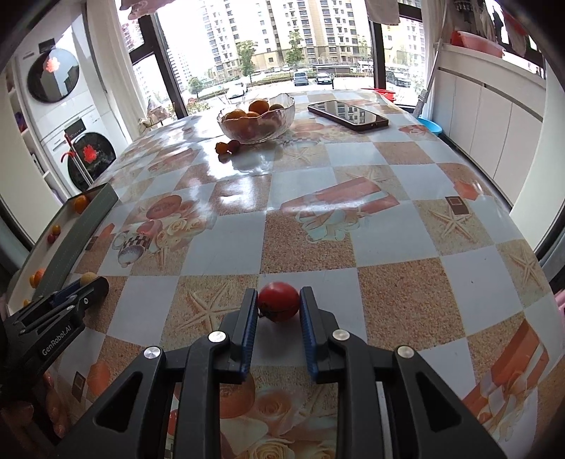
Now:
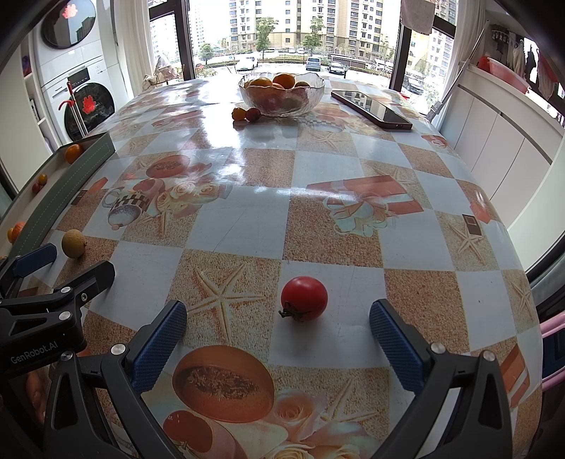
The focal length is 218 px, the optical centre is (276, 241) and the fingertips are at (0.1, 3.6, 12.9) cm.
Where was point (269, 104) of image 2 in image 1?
[247, 133]
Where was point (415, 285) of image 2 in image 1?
[392, 278]
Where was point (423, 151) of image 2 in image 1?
[401, 143]
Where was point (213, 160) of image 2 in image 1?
[200, 196]
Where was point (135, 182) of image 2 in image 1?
[137, 224]
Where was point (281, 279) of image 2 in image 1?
[259, 290]
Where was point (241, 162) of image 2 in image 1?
[224, 194]
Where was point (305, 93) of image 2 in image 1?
[276, 116]
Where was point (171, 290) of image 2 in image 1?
[170, 311]
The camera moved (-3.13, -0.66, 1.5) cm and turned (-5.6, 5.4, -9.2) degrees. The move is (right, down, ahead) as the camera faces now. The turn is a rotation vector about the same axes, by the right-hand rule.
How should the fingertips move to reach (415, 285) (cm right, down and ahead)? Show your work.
Match in image 1: (392, 278)
Lens distortion: too large to triangulate
Depth by eye ≈ 11.8 cm
Right of the camera ≈ 9.0 cm
Down from the camera ≈ 2.9 cm
From the fingertips = (right, down, depth) - fingertips = (9.0, 2.9, 11.8) - (0.1, 3.6, 12.9) = (8.9, -0.7, -1.1) cm
Is that point where the fingertips would close? no
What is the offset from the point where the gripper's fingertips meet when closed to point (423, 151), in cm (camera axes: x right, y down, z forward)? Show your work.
Match in image 1: (401, 143)
Lens distortion: too large to triangulate
Depth by eye ≈ 22.2 cm
Right of the camera ≈ 19.6 cm
Down from the camera ≈ -12.0 cm
From the fingertips = (right, down, depth) - fingertips = (19.6, -12.0, 22.2) - (0.1, 3.6, 12.9) = (19.5, -15.6, 9.3) cm
Is that point where the fingertips would close? no
